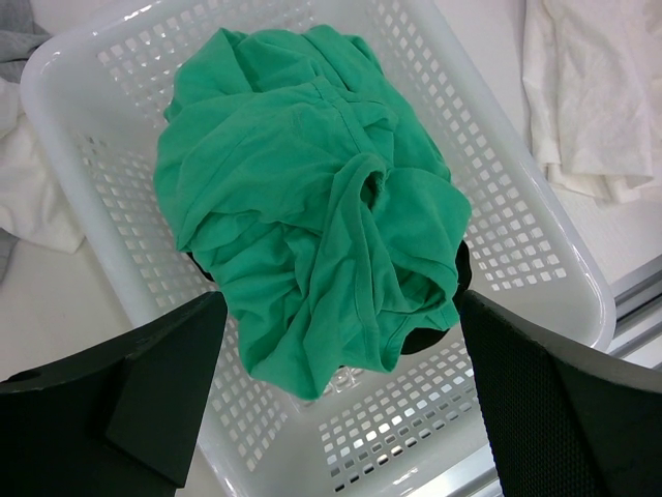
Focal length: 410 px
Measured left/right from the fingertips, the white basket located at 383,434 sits 3.1 centimeters right.
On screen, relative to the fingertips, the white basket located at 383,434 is lower.
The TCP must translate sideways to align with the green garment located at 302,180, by 2.0 centimeters left.
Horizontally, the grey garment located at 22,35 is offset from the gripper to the left.
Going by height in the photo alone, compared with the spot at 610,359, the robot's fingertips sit higher.
